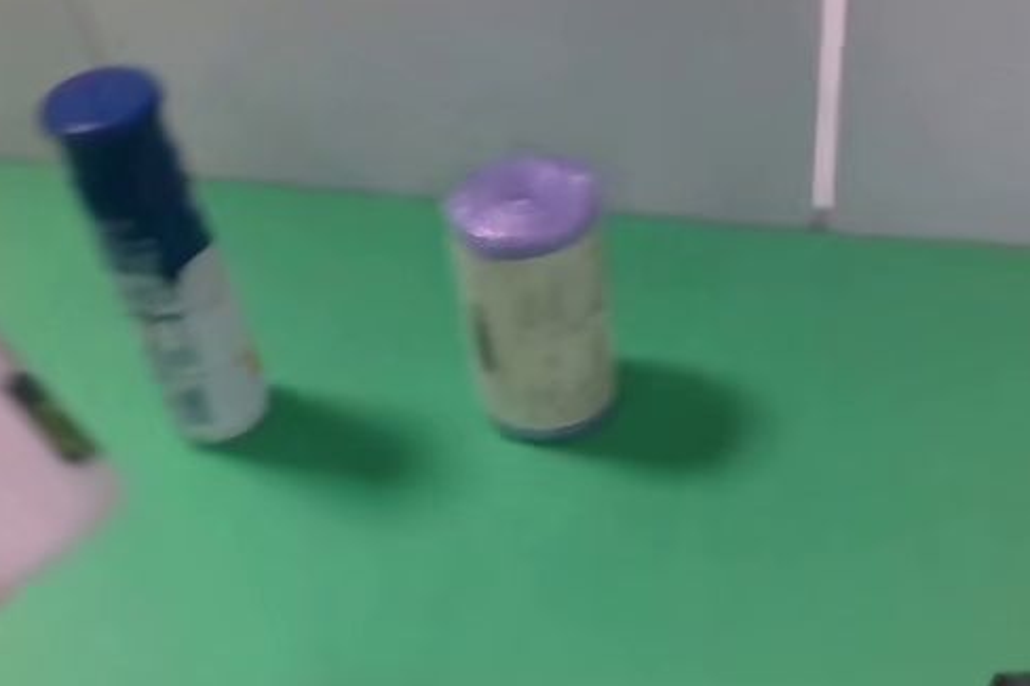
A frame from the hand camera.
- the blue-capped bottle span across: 0.042 metres
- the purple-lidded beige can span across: 0.058 metres
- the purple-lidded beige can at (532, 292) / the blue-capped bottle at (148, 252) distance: 0.150 metres
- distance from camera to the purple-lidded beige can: 0.492 metres
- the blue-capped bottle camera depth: 0.495 metres
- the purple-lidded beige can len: 0.117 metres
